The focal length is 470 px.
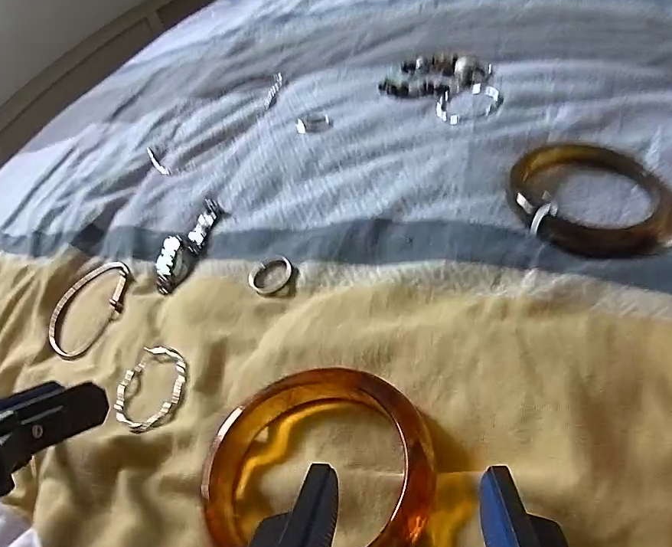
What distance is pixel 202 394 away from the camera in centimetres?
17.5

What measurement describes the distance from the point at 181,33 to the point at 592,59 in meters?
0.822

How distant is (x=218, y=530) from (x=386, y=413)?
2.56 inches

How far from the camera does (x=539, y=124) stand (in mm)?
233

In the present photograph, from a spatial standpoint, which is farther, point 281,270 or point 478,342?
point 281,270

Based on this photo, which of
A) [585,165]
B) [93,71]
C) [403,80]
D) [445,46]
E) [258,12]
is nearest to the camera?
[585,165]

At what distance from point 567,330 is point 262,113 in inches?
11.41

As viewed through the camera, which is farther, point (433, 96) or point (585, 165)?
point (433, 96)

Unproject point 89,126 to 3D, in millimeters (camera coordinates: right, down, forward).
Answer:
(-331, -206, 551)

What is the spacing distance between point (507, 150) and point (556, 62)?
0.123m

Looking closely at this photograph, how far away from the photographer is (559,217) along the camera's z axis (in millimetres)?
171

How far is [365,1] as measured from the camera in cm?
54.3

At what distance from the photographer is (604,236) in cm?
16.3

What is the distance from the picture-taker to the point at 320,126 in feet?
0.985

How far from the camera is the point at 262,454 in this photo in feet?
0.487

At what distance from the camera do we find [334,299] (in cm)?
19.0

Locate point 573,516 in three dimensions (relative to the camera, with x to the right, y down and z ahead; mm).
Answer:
(63, 64, 102)

